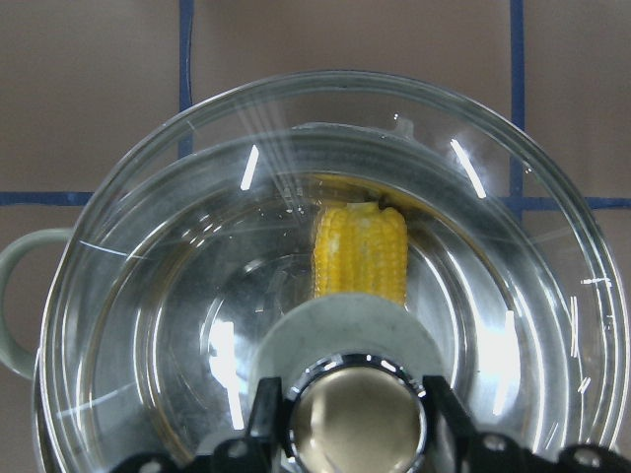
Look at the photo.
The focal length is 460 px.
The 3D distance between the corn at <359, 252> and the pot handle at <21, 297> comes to 24.7 centimeters.
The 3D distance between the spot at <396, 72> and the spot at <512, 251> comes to 17.1 centimeters.
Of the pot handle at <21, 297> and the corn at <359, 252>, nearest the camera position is the corn.
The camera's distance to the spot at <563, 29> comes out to 33.3 centimeters.
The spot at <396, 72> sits 32.8 centimeters from the camera.
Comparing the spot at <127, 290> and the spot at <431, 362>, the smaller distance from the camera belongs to the spot at <431, 362>.
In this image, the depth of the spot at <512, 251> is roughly 21.7 centimeters.
